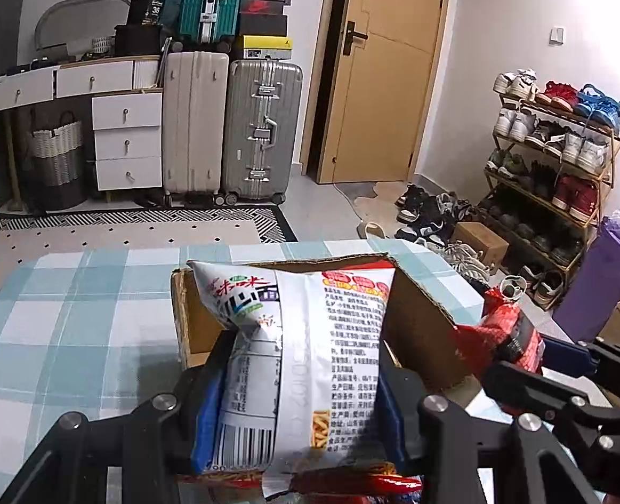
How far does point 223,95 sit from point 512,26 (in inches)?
73.88

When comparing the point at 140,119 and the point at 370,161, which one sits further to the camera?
the point at 370,161

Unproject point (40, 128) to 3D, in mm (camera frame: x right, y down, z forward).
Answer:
(-1443, -676, 1226)

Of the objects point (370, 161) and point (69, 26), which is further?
point (370, 161)

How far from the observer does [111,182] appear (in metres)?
1.40

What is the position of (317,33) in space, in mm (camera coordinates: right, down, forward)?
(59, -1400, 1771)

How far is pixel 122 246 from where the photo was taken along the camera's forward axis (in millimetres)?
1194

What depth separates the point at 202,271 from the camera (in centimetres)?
10.5

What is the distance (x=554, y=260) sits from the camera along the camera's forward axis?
1206 mm

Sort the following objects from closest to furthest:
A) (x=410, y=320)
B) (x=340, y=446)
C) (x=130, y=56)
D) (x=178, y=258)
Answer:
(x=340, y=446) < (x=410, y=320) < (x=178, y=258) < (x=130, y=56)

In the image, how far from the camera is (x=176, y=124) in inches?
53.74

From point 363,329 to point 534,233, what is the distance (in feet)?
5.43

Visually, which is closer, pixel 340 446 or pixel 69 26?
pixel 340 446

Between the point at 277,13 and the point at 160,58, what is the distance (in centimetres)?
63.6

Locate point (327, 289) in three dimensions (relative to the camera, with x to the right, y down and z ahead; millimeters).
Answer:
(6, 12, 102)

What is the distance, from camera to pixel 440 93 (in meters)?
2.28

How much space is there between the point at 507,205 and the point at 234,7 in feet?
5.66

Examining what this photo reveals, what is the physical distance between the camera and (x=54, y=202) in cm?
129.1

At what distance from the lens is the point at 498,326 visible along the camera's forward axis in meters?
0.14

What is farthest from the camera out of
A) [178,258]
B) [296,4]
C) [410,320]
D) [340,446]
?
[296,4]

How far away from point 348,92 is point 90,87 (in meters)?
1.50

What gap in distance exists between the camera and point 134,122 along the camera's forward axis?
4.214ft

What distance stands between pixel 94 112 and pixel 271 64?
2.841 feet
